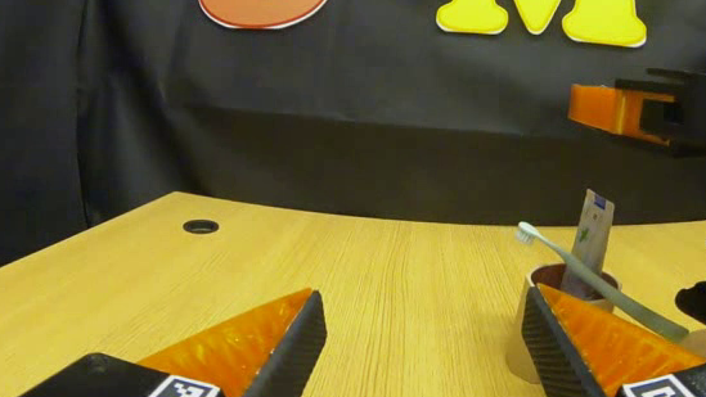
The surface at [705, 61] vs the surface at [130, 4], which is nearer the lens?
surface at [705, 61]
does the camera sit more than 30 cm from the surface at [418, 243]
Yep
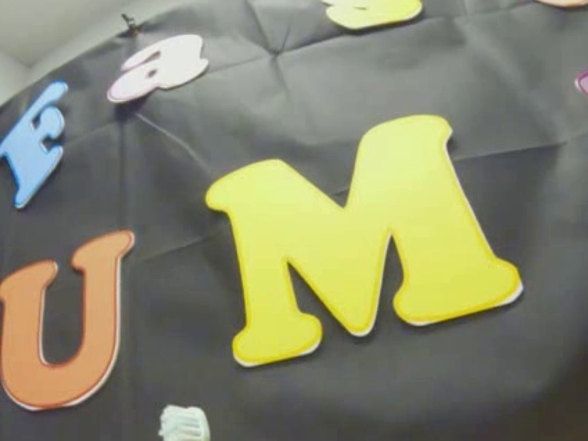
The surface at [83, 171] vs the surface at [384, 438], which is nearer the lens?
surface at [384, 438]
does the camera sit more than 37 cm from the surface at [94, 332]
Yep
